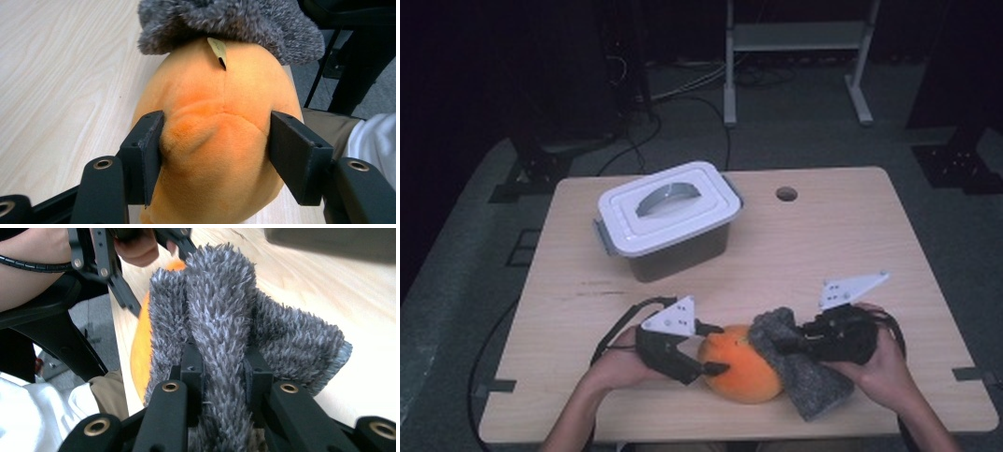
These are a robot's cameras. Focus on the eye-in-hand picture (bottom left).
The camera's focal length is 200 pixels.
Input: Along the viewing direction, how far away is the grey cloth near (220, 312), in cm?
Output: Roughly 7.8 cm from the viewpoint.
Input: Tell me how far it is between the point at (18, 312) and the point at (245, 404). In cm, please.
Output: roughly 41.1 cm
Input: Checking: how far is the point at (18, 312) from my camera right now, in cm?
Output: Somewhere near 33.2 cm.
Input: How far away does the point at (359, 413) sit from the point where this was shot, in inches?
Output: The depth is 6.4 in.
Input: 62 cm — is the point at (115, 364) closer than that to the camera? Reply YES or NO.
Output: NO
